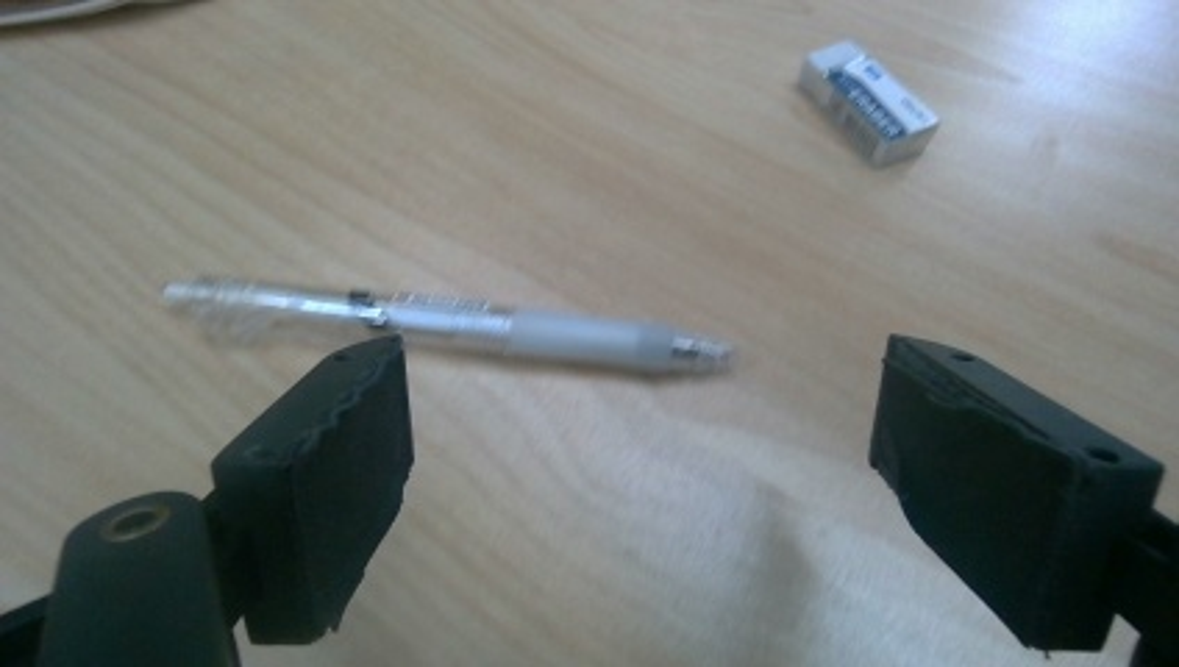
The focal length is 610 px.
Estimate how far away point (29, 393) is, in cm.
15.4
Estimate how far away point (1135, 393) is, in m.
0.142
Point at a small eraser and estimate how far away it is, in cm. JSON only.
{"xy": [885, 118], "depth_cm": 17.3}
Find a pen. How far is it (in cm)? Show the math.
Pixel: (232, 304)
Opposite edges: (164, 299), (732, 350)
Span in the image = √((732 − 164)² + (350 − 299)²) = 570 px
Actual span ≈ 14.8 cm
Distance from the camera = focal length × actual span ÷ span in the image = 610 × 14.8 ÷ 570 = 15.8 cm
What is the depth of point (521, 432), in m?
0.143
